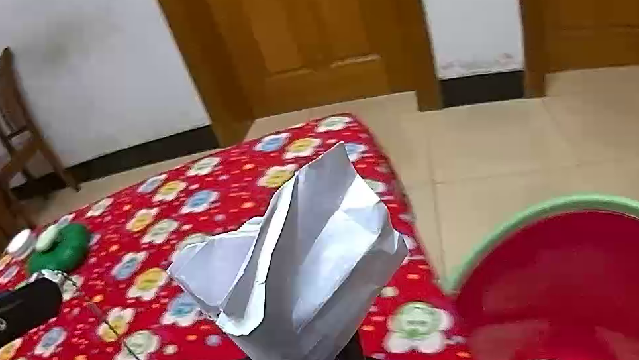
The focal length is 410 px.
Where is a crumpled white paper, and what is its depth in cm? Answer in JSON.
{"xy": [304, 271], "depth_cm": 8.4}
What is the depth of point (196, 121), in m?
1.757
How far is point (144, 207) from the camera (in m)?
0.447
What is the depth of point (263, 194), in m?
0.395
